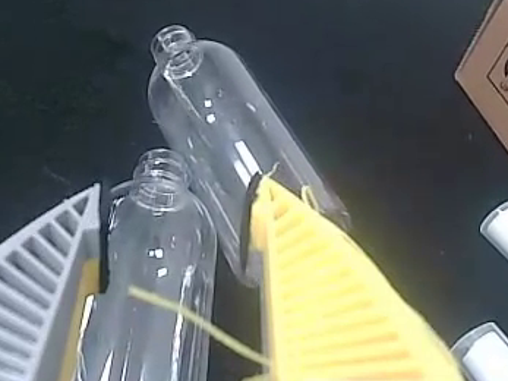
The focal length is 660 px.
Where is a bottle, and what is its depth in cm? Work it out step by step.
Pixel: (214, 116)
Opposite edges: (190, 167), (276, 114)
Size in the image = √((276 − 190)² + (167 − 114)²) = 101 px
True size ≈ 3.6 cm
Distance from the camera = focal length × true size ÷ size in the image = 660 × 3.6 ÷ 101 = 23.5 cm
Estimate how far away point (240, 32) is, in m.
0.334
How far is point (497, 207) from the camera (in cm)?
27.7
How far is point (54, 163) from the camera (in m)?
0.254
